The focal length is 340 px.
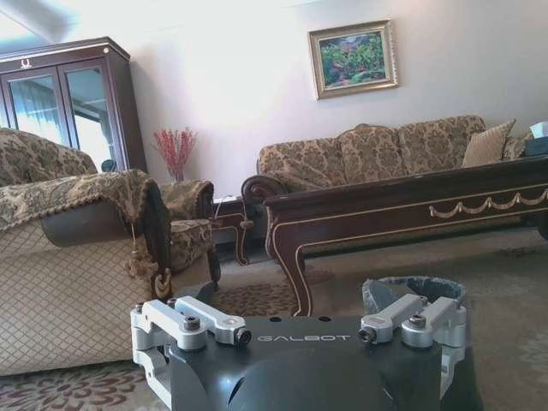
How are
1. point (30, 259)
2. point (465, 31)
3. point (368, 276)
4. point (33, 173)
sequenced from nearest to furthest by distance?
1. point (30, 259)
2. point (33, 173)
3. point (368, 276)
4. point (465, 31)

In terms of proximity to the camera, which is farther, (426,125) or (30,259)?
(426,125)

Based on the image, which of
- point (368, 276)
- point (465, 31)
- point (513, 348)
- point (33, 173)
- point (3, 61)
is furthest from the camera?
point (465, 31)

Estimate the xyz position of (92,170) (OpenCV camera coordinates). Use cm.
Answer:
(-102.3, -22.4, 186.9)

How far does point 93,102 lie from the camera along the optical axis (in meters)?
2.95

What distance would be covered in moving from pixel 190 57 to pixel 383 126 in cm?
195.6

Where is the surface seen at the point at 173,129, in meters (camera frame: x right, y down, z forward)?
(-1.005, -0.799, 3.310)

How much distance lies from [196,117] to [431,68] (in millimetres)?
2317

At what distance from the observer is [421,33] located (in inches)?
125.41

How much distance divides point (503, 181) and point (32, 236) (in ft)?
5.19

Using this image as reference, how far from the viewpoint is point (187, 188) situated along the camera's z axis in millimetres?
1875

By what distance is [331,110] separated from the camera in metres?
3.26

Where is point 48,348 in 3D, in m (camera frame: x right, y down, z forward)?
(-0.744, 0.449, 1.095)

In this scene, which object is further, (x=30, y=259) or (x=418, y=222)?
(x=418, y=222)

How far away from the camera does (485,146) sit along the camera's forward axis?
2.60m

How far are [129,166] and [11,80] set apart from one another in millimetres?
1282

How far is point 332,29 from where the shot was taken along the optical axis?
3.19 meters

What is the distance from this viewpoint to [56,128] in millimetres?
2970

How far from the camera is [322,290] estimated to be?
66.33 inches

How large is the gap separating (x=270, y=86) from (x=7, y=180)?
2.47 m

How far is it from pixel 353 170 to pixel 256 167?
937 millimetres

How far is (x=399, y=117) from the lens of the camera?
10.636ft

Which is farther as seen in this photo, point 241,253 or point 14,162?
point 241,253
